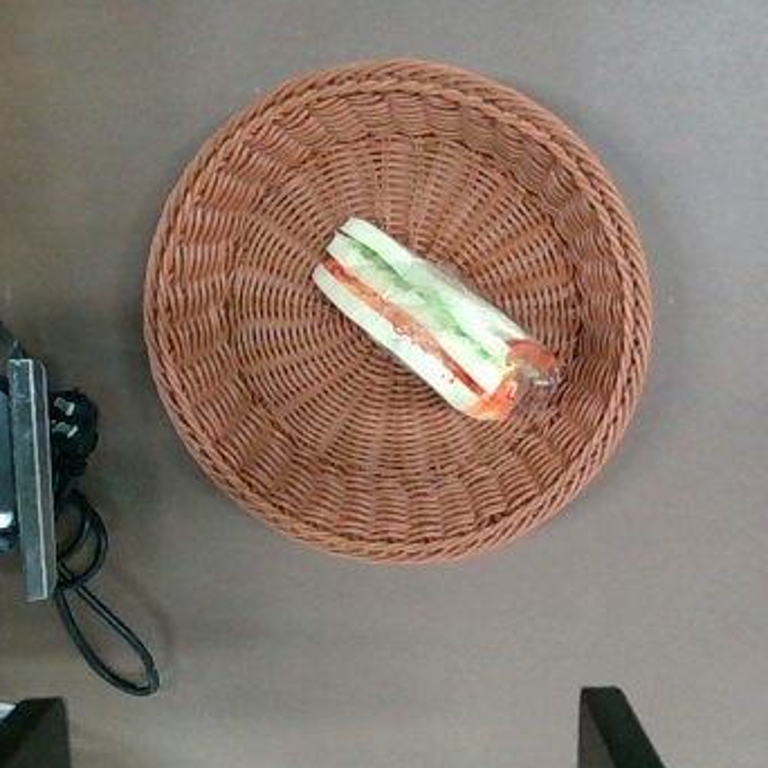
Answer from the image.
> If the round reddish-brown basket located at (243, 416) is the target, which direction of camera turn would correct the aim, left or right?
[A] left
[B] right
A
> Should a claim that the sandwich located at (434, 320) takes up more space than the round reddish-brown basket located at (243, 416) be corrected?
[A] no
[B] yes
B
